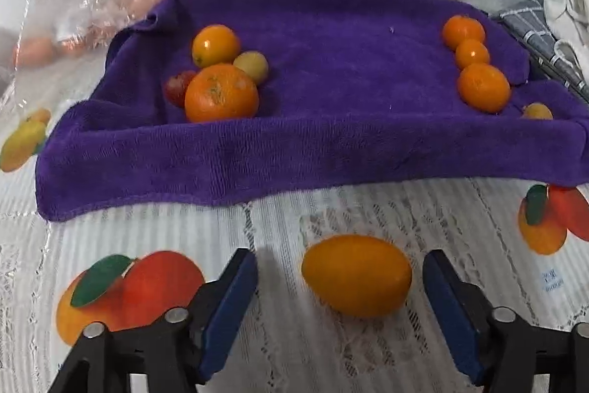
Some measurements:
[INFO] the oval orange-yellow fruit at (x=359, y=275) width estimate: 4.0 cm
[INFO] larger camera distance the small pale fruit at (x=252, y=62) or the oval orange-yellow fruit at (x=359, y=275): the small pale fruit
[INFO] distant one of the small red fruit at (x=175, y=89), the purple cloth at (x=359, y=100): the purple cloth
